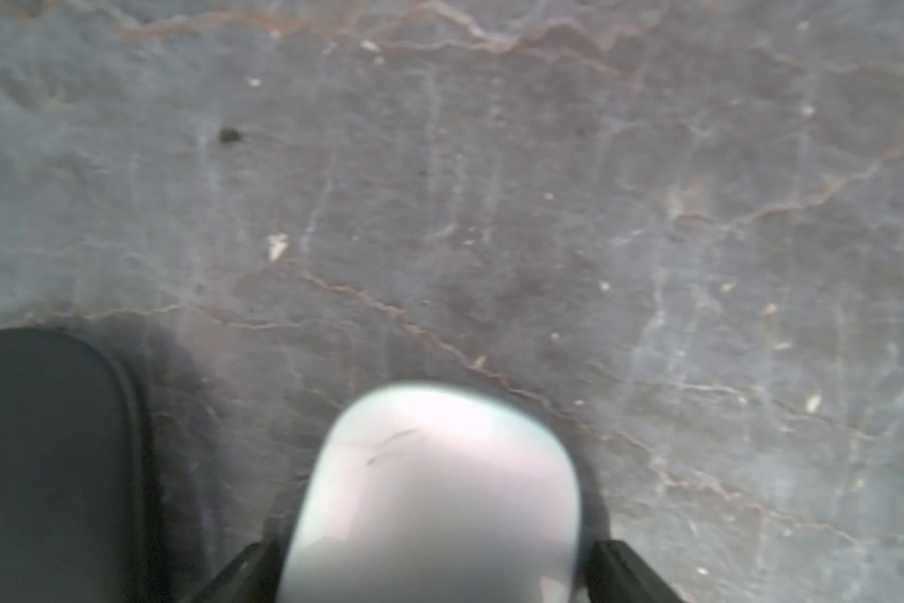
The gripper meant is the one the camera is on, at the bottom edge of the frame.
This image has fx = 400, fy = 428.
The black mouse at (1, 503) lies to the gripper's left.
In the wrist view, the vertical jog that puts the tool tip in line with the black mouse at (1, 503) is 3 cm up.
